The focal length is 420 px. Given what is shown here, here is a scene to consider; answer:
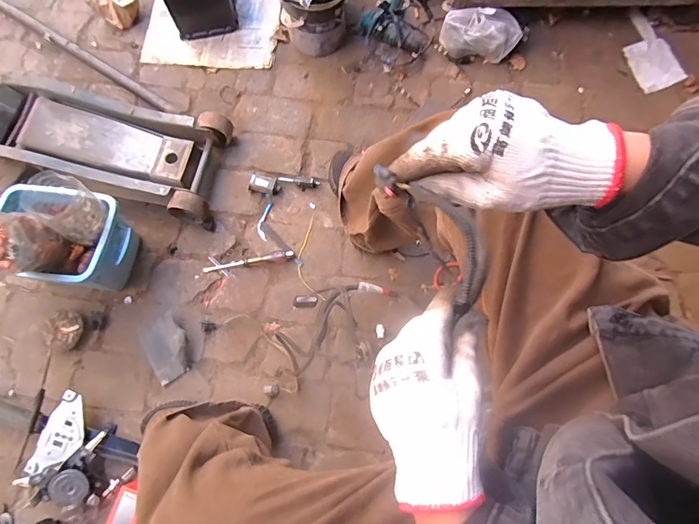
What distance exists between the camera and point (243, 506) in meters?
0.409

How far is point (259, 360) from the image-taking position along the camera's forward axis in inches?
35.80

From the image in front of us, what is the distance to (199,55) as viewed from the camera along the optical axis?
3.618 feet

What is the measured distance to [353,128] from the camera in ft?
3.467

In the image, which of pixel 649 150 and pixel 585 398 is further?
pixel 585 398

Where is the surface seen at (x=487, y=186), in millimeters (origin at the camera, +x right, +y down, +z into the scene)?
(96, -53, 301)

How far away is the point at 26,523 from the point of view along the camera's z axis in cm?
79.8

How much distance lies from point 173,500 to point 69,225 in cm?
66.0

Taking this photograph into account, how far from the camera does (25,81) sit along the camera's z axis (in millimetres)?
924

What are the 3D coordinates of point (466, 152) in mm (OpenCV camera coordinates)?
(77, -72, 284)

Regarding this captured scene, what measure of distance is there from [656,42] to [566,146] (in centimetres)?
116.9

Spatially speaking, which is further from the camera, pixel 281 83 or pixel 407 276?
pixel 281 83

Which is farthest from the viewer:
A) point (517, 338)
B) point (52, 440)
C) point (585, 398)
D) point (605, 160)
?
point (52, 440)

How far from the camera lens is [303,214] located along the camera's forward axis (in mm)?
1011

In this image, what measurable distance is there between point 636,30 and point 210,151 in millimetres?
1140

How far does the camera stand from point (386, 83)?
1.115m

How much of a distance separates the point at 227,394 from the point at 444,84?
3.056 ft

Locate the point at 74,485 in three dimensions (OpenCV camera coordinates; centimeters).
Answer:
(-53.5, 43.5, 79.3)

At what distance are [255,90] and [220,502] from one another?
0.973 m

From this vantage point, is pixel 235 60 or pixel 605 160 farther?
pixel 235 60

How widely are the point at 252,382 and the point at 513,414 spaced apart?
59.7 cm

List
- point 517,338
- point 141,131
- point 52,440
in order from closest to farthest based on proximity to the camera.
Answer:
1. point 517,338
2. point 52,440
3. point 141,131

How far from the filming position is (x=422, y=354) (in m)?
0.307
